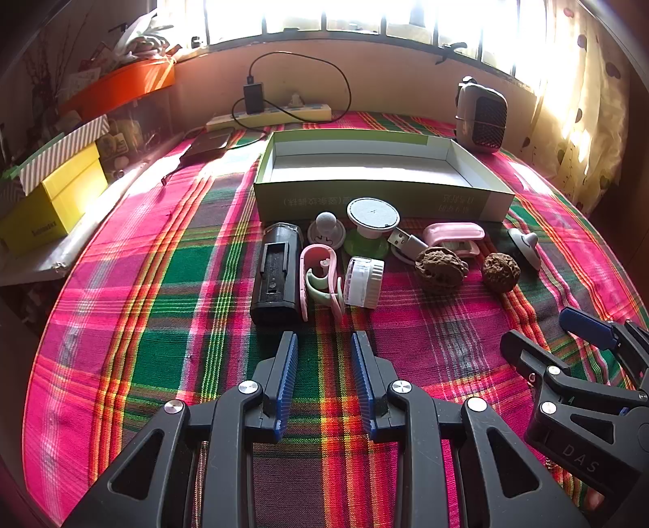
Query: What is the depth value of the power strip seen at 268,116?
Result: The camera is 413 mm from the power strip seen at 268,116.
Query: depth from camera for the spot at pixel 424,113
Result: It's about 524 mm away.
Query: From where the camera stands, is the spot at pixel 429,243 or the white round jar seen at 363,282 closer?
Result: The white round jar seen at 363,282 sits closer.
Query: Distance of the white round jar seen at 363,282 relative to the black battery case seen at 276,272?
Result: My estimate is 48 mm.
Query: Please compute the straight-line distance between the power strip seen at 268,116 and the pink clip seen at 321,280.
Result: ~431 mm
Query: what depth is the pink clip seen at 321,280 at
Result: Maybe 141 mm.
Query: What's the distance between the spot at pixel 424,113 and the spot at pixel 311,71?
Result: They're about 311 mm apart.
